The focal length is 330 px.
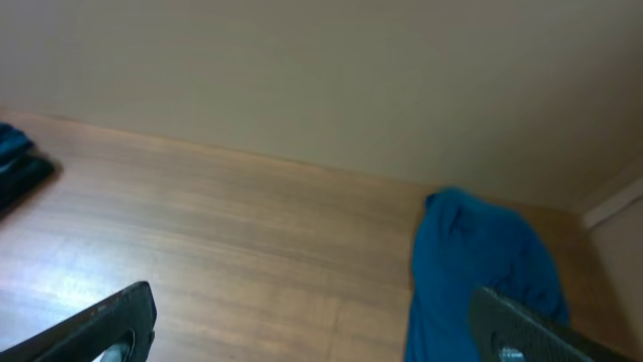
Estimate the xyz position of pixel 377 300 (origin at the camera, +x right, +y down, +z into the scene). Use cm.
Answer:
(9.6, 19.5, 52.9)

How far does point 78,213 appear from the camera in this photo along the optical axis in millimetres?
593

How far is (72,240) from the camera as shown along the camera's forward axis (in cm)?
55.5

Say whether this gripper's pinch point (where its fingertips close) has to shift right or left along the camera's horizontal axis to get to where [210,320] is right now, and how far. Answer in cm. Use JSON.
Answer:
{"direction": "left", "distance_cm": 16.2}

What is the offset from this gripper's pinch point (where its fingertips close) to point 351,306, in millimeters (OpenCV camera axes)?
(53, 166, 424)

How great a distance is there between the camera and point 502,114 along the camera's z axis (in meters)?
0.54

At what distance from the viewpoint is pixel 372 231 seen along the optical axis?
0.62 m

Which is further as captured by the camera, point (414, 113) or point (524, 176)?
point (524, 176)

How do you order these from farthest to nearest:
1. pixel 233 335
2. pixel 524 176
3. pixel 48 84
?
pixel 48 84
pixel 524 176
pixel 233 335

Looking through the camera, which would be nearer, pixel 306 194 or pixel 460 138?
pixel 460 138

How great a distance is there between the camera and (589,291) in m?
0.57

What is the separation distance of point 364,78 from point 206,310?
1.460 feet

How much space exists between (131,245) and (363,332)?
1.357 feet

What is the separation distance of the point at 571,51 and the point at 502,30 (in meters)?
0.10

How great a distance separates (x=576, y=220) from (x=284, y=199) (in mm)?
614

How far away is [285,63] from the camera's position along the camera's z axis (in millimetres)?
547

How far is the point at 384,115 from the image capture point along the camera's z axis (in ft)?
1.94

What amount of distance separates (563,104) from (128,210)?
2.524 ft

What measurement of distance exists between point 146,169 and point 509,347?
0.73 meters

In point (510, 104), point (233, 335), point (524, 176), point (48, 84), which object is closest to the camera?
point (233, 335)

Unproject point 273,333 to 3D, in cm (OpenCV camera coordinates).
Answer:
(-6.6, 22.8, 48.2)

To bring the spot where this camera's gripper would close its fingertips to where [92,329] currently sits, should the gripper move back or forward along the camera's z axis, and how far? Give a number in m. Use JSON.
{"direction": "back", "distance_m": 0.027}

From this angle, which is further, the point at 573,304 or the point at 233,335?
the point at 573,304

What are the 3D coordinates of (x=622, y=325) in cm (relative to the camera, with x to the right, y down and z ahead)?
(50.4, 24.0, 53.6)

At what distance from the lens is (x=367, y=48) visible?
500 millimetres

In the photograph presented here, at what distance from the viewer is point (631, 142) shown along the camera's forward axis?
0.54 meters

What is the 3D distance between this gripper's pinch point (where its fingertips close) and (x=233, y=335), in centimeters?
44.5
